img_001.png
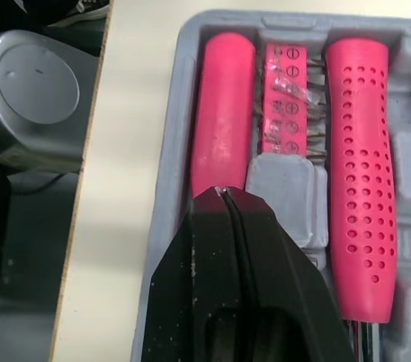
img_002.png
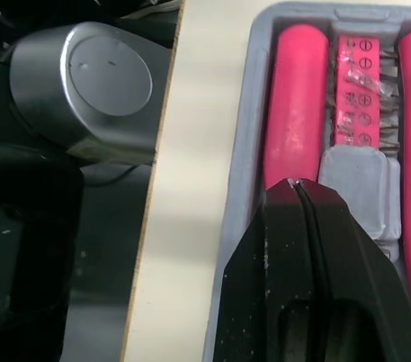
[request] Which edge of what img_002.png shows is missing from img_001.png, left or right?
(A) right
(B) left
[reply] B
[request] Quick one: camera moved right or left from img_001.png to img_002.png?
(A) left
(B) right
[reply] A
